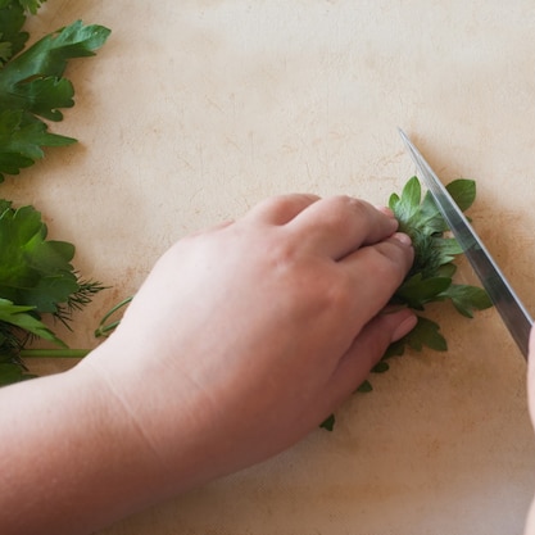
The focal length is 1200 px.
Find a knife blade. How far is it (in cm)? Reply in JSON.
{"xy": [476, 252], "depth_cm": 50.6}
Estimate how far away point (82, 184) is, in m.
0.541
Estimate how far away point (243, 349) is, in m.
0.457
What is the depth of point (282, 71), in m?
0.555
